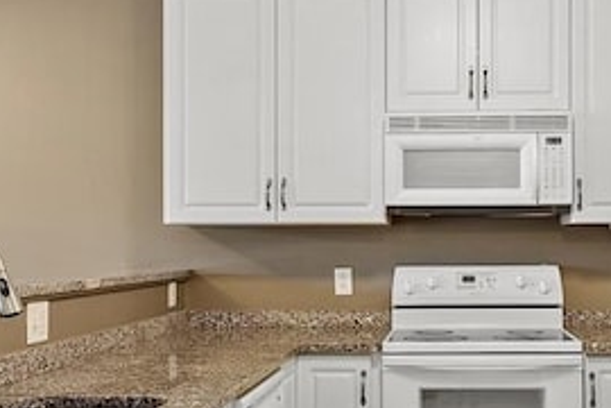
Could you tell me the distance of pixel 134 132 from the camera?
397 centimetres

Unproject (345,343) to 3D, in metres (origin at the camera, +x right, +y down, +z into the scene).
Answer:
(0.16, 0.54, 3.17)

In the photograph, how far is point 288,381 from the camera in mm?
3045

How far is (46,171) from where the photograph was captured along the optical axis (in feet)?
13.2

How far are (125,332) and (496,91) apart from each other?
170 centimetres

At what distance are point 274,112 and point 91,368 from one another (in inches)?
53.9

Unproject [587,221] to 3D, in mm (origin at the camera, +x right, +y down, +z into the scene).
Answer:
(1147, 67, 3212)

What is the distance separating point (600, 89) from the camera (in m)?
3.21

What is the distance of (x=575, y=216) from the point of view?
3.21 metres

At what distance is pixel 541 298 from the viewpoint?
11.0 feet

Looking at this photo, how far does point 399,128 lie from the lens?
10.8 feet

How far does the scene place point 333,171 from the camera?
11.2 feet

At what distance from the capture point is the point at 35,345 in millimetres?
2433

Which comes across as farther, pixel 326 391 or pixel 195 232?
pixel 195 232

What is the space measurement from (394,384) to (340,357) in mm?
244

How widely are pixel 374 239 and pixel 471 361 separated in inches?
36.1

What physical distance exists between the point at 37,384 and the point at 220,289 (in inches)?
63.8

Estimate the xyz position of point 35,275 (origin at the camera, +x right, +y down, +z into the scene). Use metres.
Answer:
(-1.21, 0.33, 3.99)

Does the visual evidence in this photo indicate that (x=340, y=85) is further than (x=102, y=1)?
No

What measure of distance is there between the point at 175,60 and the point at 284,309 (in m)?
1.17

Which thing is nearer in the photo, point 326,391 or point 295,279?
point 326,391
